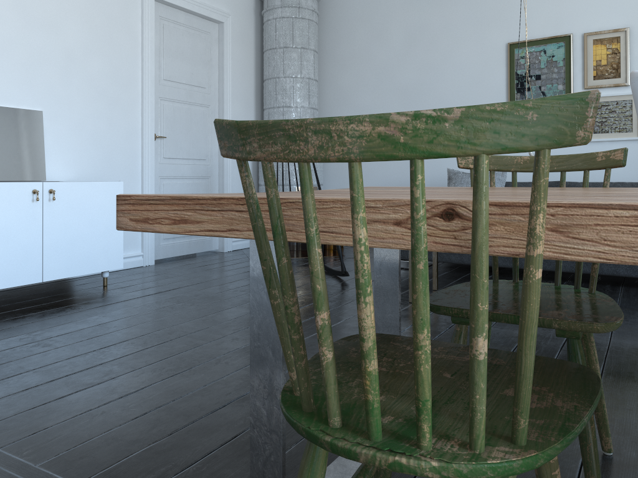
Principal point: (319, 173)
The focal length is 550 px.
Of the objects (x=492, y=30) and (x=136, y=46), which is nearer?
(x=136, y=46)

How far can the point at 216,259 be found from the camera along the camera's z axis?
5.06m

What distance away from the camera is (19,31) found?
150 inches

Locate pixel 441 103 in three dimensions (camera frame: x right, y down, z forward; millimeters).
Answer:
(1235, -707, 5535)

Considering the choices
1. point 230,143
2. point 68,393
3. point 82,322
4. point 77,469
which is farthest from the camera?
point 82,322

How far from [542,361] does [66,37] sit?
13.6 ft

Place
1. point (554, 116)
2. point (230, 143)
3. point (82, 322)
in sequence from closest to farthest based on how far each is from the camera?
point (554, 116) < point (230, 143) < point (82, 322)

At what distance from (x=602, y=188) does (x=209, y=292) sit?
9.03 ft

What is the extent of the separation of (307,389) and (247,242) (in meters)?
5.29

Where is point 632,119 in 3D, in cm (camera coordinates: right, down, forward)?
(267, -46, 467)

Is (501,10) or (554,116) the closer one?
(554,116)

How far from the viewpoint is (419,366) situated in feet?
1.94

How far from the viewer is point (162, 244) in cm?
499

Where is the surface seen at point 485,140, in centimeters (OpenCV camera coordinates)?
(16, -3, 54)

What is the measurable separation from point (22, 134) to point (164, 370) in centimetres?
243

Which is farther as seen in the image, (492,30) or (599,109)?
(492,30)

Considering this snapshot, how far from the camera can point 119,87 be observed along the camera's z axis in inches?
178

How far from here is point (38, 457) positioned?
147 cm

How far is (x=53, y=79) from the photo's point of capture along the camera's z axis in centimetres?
402

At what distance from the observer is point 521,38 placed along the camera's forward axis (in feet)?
16.9

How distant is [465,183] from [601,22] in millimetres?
1855

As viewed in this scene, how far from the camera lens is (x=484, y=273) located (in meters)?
0.56

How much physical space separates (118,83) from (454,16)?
3260mm
